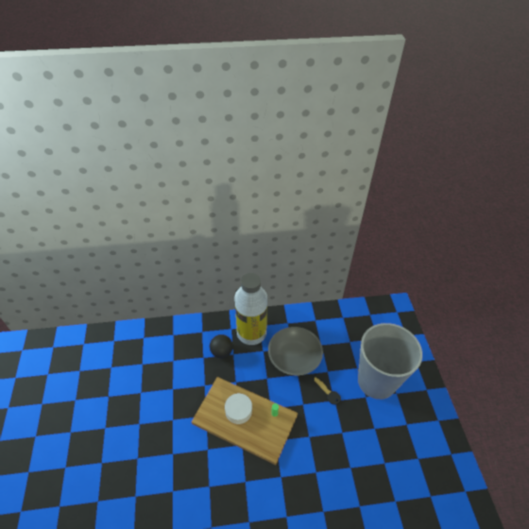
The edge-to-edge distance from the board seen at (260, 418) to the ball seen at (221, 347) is 32 mm.
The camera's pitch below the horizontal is 50°.
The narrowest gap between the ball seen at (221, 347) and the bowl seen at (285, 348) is 59 mm.
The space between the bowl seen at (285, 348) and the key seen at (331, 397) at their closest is 15 mm.
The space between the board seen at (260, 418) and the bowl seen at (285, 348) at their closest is 49 mm.
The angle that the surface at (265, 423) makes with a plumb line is 90°.
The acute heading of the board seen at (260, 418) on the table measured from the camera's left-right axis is 25°.
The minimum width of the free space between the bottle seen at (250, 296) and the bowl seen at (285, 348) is 16 mm.
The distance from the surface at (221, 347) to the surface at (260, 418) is 129 mm.
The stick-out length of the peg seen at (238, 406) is 17 mm.
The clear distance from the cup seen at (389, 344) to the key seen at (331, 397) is 37 mm.
